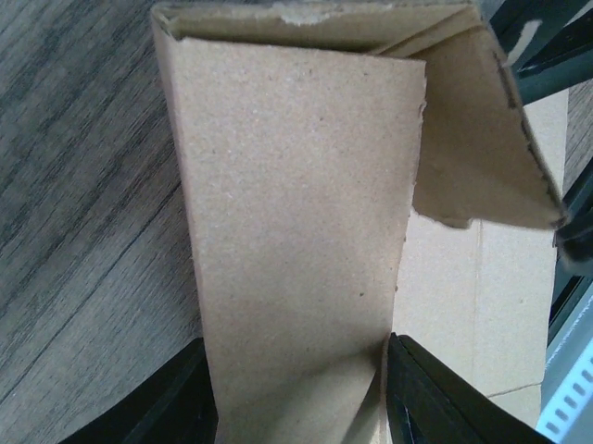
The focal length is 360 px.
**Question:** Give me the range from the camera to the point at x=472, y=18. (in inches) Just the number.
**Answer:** 2.4

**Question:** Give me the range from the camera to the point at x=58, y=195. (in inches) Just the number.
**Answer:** 5.1

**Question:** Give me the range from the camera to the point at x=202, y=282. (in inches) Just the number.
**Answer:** 2.3

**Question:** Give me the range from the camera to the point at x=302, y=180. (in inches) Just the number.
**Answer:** 2.5

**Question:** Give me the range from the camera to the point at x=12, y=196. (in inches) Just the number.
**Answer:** 4.9

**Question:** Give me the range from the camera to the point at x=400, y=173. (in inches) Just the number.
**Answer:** 2.9

